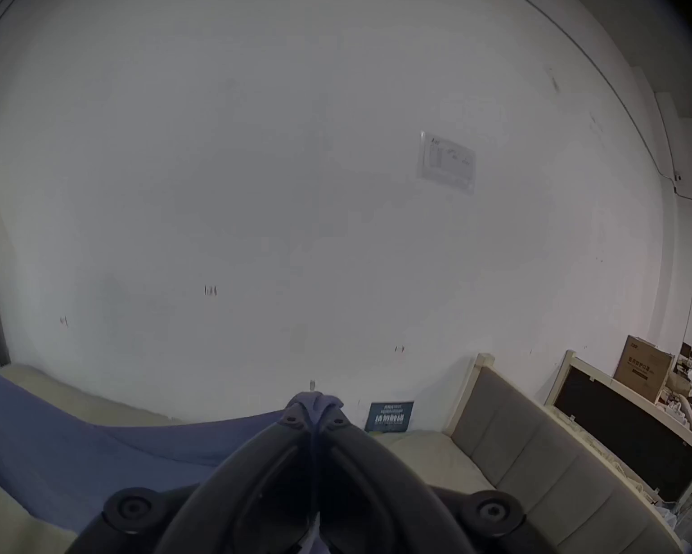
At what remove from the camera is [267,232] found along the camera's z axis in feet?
2.196

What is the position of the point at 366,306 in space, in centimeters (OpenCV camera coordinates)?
(6.4, 8.7, 76.6)

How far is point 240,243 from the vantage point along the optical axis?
0.656 metres

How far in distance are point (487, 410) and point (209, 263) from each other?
38.94 inches

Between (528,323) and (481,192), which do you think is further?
(528,323)

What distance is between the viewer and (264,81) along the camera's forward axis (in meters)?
0.594

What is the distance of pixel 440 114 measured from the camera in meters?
0.723

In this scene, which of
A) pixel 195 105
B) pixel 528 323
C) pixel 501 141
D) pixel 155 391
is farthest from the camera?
pixel 528 323

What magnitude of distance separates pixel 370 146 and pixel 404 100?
0.220m

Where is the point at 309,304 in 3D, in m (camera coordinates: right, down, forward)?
(-0.104, 0.077, 0.726)

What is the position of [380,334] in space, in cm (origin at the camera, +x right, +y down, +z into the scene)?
(11.1, 18.0, 79.2)

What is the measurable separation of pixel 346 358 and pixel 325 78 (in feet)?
2.886

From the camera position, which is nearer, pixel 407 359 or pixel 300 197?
pixel 300 197

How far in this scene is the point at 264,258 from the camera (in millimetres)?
679

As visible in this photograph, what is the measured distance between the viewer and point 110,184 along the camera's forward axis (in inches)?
20.81

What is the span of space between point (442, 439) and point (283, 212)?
0.970 m

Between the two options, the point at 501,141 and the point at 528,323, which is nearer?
the point at 501,141

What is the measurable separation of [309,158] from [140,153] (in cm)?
52.4

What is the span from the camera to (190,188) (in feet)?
1.968

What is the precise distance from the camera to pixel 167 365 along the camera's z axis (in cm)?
65.1

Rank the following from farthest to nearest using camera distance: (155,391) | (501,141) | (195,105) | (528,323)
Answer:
1. (528,323)
2. (501,141)
3. (155,391)
4. (195,105)

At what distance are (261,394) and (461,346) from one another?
730 millimetres

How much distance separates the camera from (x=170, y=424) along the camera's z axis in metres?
0.606
